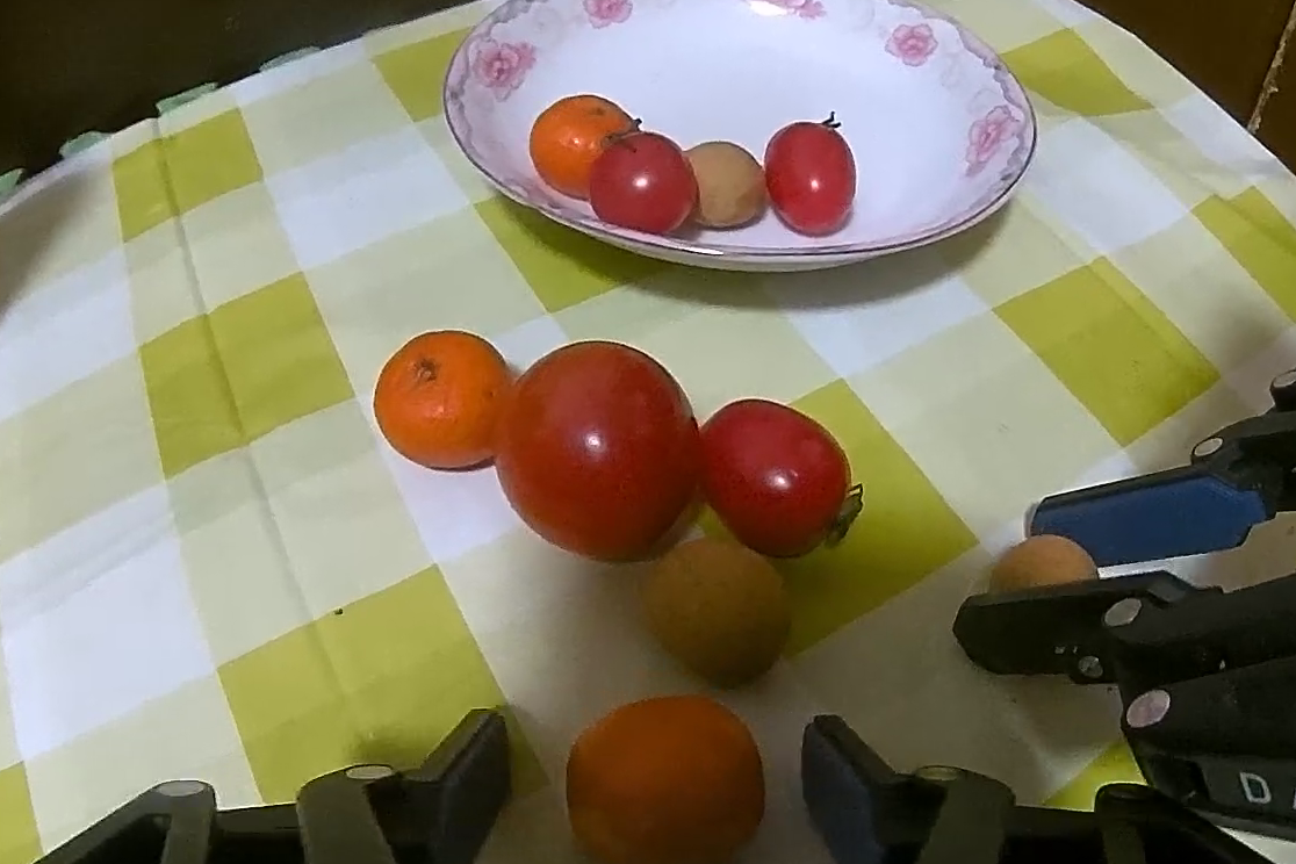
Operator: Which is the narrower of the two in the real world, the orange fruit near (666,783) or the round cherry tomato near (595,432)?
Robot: The orange fruit.
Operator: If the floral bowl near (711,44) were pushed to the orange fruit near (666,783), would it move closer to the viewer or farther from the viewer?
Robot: Closer.
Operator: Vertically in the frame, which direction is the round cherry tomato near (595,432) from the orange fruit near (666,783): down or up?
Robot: Up.
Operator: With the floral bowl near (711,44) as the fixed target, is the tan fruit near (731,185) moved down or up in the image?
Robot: Up.
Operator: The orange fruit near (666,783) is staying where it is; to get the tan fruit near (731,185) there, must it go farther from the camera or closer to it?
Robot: Closer.
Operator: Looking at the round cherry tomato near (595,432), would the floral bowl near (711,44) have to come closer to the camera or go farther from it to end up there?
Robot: Closer.
